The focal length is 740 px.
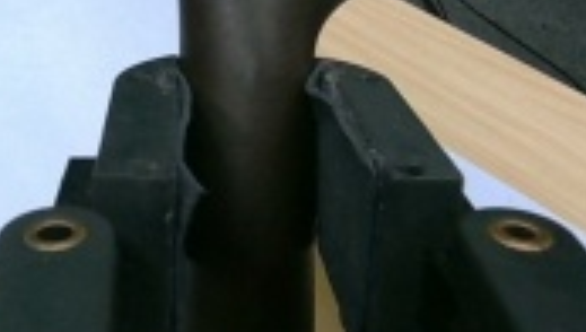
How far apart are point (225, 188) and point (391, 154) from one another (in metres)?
0.024

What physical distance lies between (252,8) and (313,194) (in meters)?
0.025

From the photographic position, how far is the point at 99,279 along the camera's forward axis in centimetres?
6.3

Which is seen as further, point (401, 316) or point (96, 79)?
point (96, 79)

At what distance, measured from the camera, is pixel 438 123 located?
33.1cm

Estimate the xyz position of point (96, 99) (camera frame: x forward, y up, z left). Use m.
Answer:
(0.295, 0.027, 0.081)

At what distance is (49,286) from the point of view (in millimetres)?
62

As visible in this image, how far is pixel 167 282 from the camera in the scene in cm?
7.6

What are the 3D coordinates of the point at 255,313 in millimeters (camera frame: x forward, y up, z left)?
(92, -18, 5)

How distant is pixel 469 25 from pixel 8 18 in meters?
1.225

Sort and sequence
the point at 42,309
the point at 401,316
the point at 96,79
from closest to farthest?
the point at 42,309, the point at 401,316, the point at 96,79

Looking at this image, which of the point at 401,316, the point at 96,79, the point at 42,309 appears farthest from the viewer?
the point at 96,79

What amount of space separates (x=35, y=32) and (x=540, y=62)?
121.3cm

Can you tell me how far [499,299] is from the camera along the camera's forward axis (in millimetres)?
65

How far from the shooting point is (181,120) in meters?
0.085

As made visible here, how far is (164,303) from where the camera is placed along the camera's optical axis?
76mm

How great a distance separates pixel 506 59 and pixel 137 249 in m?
0.329

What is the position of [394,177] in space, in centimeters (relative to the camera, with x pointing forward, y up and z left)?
(7.5, -0.1, -1.0)

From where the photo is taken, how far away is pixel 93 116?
0.289m

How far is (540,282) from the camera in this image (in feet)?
0.222

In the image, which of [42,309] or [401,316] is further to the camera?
[401,316]

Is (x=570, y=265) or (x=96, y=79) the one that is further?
(x=96, y=79)

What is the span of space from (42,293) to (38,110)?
243mm
